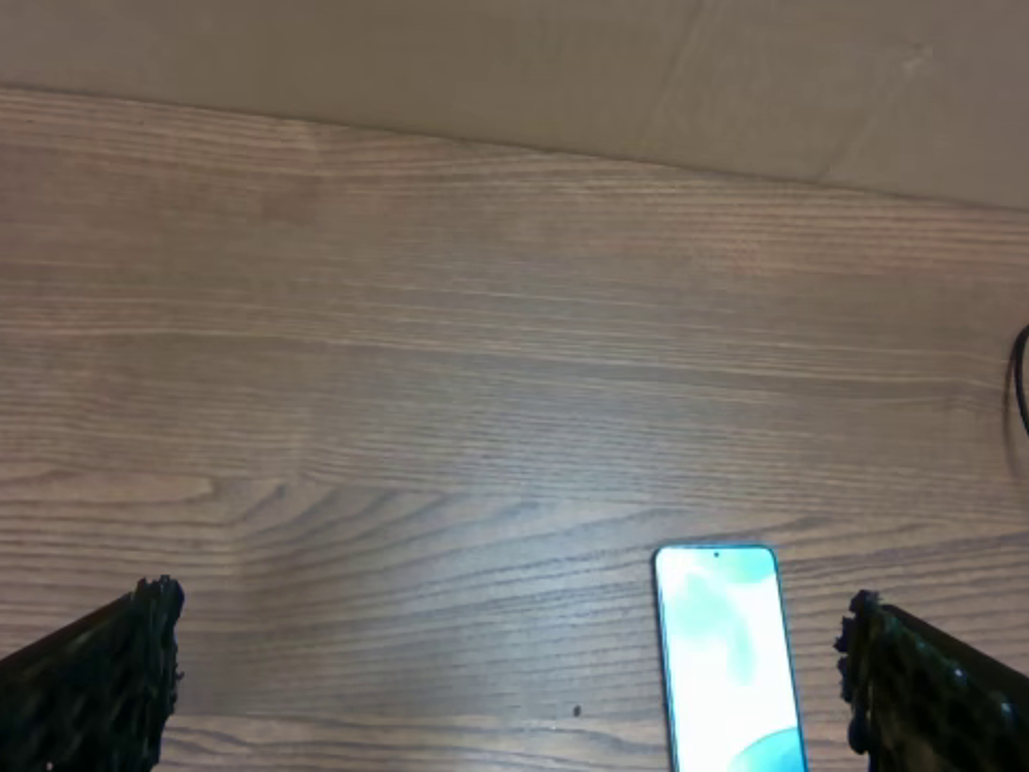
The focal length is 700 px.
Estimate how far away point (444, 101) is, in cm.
46.8
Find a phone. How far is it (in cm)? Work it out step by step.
Location: (723, 622)
Edges: (665, 665), (789, 654)
Span in pixels = √((789 - 665)² + (665 - 654)²) = 124 px
Actual span ≈ 7.4 cm
Distance = focal length × actual span / span in pixels = 700 × 7.4 / 124 = 41.8 cm
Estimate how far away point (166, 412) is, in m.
0.403
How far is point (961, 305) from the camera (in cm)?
51.3
